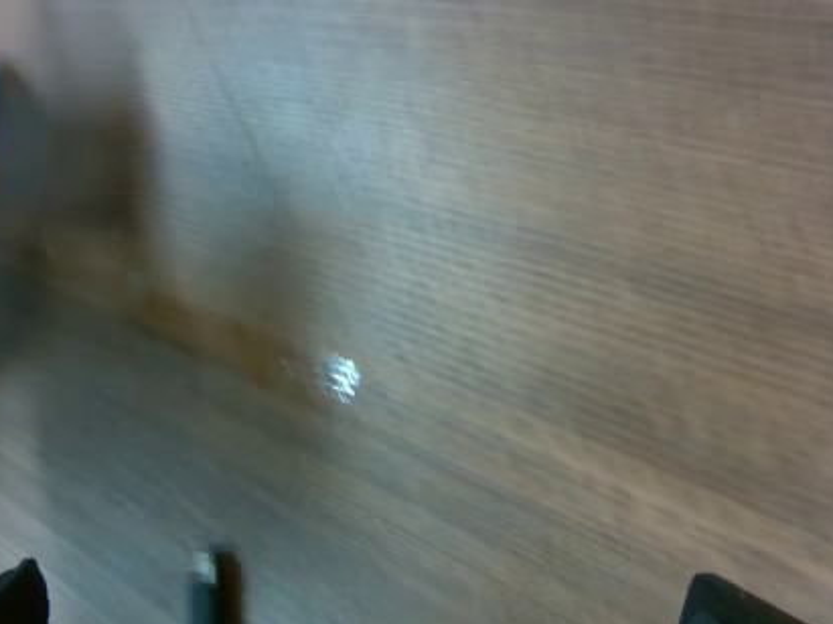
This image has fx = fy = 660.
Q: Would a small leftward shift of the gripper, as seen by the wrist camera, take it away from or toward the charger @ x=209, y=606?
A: toward
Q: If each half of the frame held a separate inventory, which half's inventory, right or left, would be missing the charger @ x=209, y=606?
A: right
